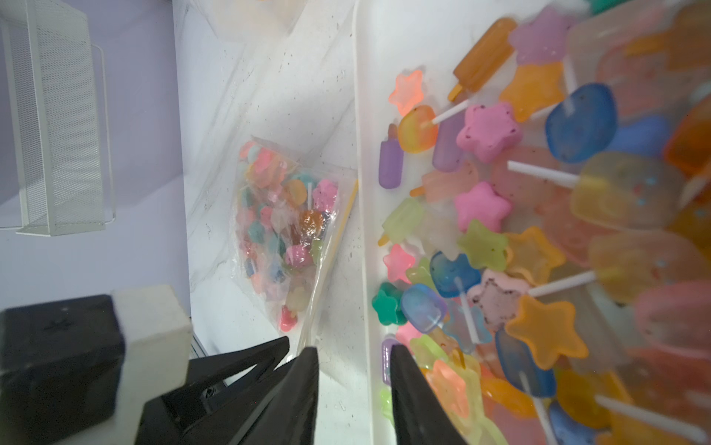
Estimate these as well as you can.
- How much more distant from the viewpoint is the bag near 284,238 than the point at 471,348?
- Roughly 117 mm
- Give me the range from the camera to the point at 613,128.
- Roughly 76 mm
- Distance of the point at 417,375 from the lens?
- Roughly 77 mm
